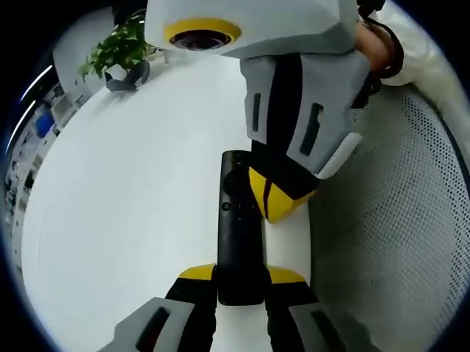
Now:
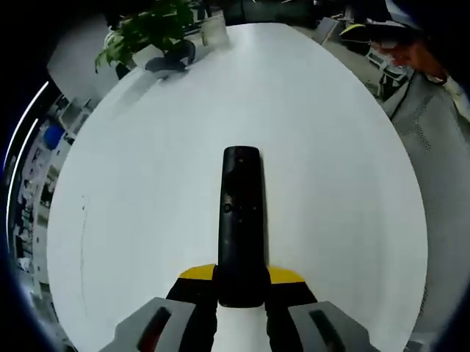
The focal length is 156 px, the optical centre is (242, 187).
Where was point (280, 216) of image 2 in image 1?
[115, 212]
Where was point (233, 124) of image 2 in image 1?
[124, 143]
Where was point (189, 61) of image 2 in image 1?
[142, 82]
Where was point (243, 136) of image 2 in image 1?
[124, 152]
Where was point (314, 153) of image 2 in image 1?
[156, 166]
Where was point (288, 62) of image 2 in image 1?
[210, 80]
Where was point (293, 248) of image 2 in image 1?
[115, 237]
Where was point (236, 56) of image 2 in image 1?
[175, 77]
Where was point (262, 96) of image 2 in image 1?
[156, 117]
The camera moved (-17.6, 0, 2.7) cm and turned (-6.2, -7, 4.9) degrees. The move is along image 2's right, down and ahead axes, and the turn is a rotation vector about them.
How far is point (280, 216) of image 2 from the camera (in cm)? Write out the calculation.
Same point in image 1: (115, 212)
Lens distortion: too large to triangulate
Estimated depth ≈ 14.2 cm
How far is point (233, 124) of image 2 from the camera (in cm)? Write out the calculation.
Same point in image 1: (124, 143)
Lens distortion: too large to triangulate
Estimated depth ≈ 19.7 cm
